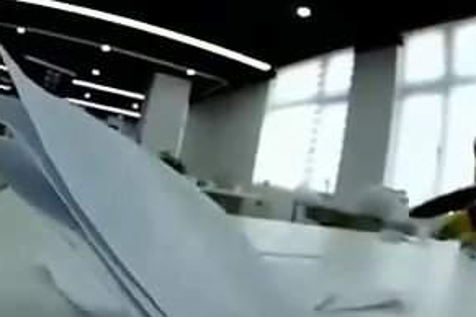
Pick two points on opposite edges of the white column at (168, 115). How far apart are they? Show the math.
Actual span ≈ 78.1 cm
Edges: (144, 110), (186, 119)
Span in pixels = √((186 - 144)² + (119 - 110)²) = 43 px
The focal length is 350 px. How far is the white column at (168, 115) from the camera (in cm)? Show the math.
Distance = focal length · actual span / span in pixels = 350 · 78.1 / 43 = 635.7 cm
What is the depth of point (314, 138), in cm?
406.8
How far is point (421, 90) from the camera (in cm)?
279.7
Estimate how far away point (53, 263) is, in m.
0.318
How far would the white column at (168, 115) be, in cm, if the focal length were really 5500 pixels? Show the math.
Distance = focal length · actual span / span in pixels = 5500 · 78.1 / 43 = 9989.5 cm
